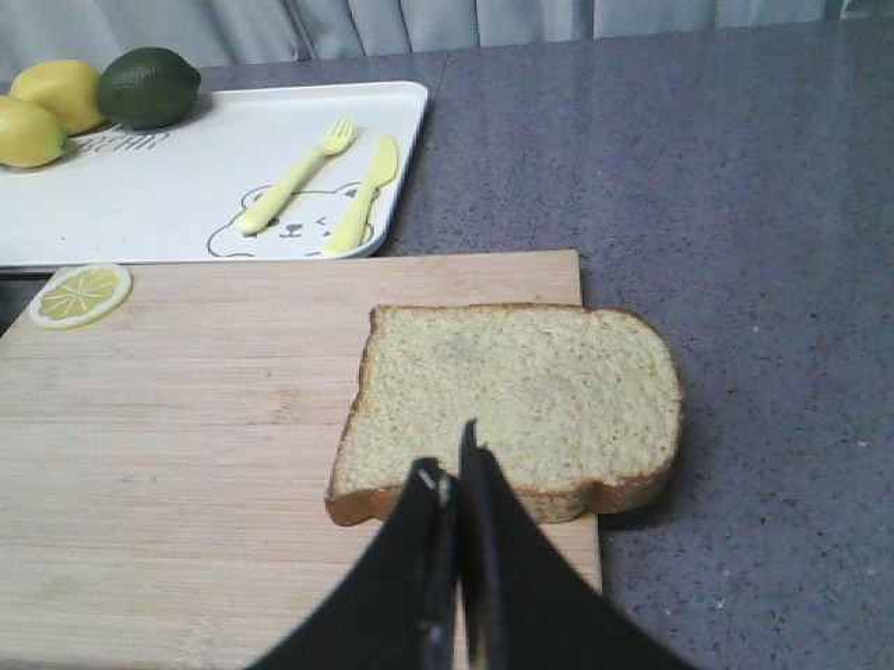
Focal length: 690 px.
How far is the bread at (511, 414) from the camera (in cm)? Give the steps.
Actual span: about 13.9 cm
Endpoints: (349, 415), (681, 413)
Span in pixels = sqrt((681 - 349)^2 + (415 - 413)^2) = 332 px
Distance = focal length * actual span / span in pixels = 690 * 13.9 / 332 = 28.9 cm
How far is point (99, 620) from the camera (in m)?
0.260
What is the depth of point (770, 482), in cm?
28.9
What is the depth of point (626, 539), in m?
0.278
